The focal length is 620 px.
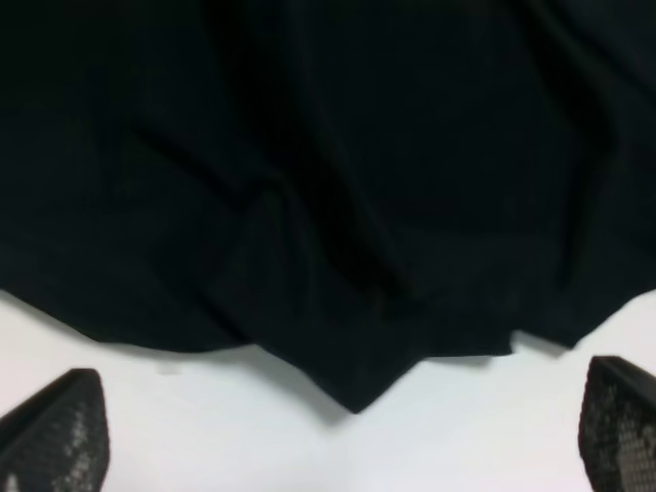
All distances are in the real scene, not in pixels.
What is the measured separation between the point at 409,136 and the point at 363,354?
10.8cm

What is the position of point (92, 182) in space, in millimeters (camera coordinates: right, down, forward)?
(-100, -27, 265)

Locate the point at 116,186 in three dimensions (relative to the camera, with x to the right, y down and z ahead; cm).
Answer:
(-9.1, -2.6, 26.8)

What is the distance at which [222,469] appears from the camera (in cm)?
30.0

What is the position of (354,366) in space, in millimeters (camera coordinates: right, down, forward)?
(11, 58, 300)

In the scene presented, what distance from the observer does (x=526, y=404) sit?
0.35m

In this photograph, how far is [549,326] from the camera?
34.0 cm

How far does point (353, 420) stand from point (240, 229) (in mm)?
116

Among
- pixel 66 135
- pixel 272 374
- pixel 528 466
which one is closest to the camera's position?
pixel 66 135

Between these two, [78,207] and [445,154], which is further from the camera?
[445,154]

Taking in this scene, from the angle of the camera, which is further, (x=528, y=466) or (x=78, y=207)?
(x=528, y=466)

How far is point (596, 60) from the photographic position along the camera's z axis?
0.31 metres

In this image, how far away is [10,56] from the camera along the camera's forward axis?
0.808 ft

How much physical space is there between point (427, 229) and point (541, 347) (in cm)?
10.4

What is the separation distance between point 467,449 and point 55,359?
0.21m

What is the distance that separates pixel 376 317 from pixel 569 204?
0.12 meters

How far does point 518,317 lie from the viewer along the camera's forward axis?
12.98 inches

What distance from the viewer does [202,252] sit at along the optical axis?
28.1cm

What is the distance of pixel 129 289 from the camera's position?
0.27 metres

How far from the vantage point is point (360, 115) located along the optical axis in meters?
0.29

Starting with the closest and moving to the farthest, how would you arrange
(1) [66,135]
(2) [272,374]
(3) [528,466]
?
(1) [66,135] → (2) [272,374] → (3) [528,466]

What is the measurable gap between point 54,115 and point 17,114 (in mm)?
13
